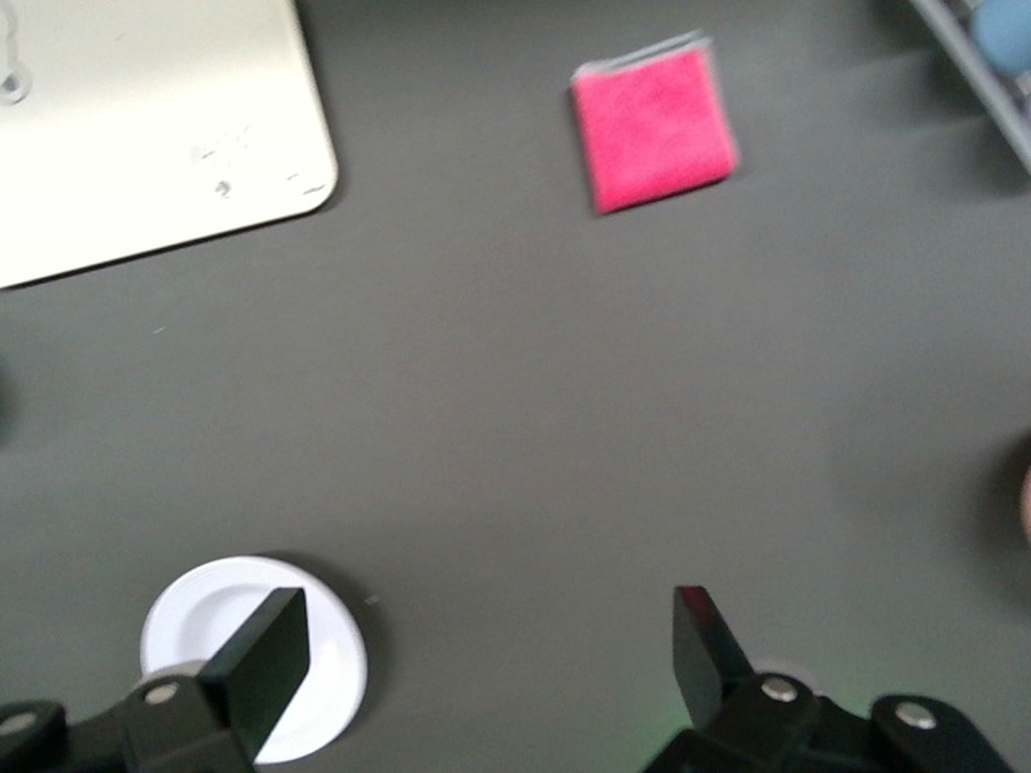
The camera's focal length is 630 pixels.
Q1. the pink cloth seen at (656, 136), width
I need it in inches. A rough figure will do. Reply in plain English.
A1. 5 in

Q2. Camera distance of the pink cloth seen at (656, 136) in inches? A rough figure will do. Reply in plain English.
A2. Depth: 21 in.

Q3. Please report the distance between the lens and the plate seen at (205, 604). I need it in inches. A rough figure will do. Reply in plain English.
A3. Roughly 24 in from the viewpoint.

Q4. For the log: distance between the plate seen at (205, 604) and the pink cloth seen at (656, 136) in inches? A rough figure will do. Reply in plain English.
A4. Best guess: 24 in.

